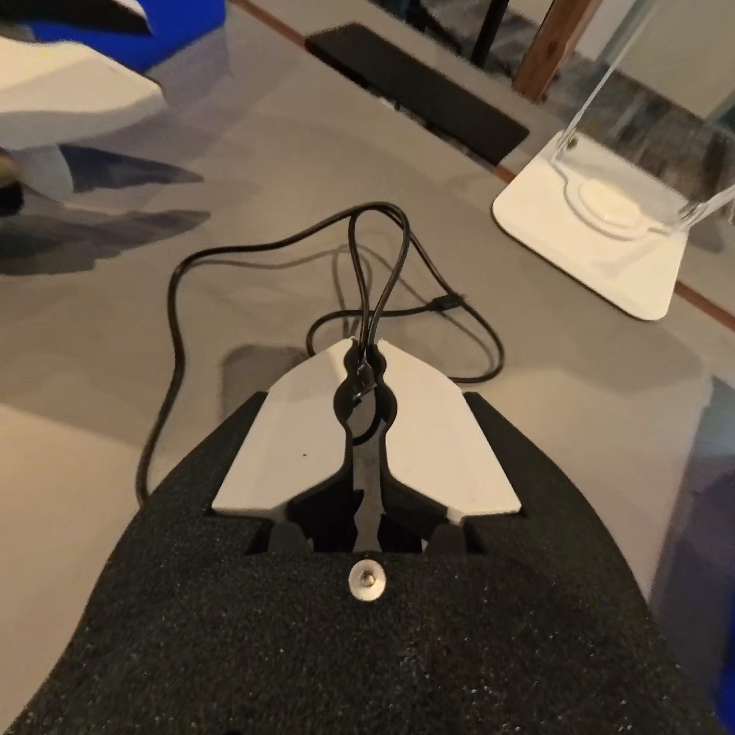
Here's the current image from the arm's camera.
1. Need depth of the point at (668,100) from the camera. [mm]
2435 mm
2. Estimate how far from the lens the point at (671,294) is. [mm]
264 mm
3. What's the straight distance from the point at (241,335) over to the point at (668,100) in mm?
3936 mm
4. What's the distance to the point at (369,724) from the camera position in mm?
36 mm
